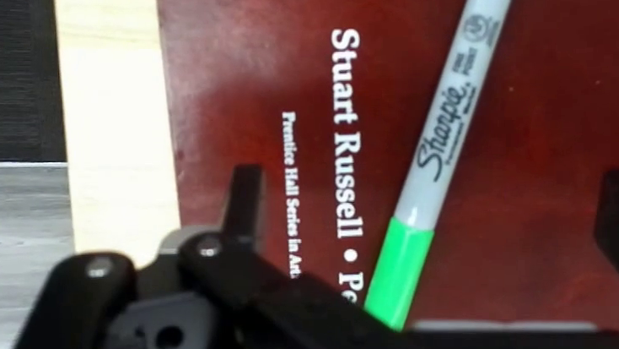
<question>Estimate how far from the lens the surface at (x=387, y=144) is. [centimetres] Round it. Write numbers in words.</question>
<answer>Nineteen centimetres.</answer>
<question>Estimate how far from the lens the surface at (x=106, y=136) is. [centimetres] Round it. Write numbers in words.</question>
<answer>Twenty-two centimetres.</answer>
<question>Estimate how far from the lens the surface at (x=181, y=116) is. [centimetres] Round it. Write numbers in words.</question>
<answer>Eighteen centimetres.</answer>
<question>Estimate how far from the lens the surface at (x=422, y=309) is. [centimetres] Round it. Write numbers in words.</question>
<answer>Twenty-one centimetres.</answer>
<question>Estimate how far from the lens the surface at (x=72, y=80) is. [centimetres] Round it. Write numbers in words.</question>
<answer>Twenty-two centimetres.</answer>
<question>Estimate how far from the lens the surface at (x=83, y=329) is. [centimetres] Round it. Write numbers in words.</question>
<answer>Nine centimetres.</answer>
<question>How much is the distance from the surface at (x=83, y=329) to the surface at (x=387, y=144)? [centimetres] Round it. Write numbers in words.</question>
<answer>Eleven centimetres.</answer>
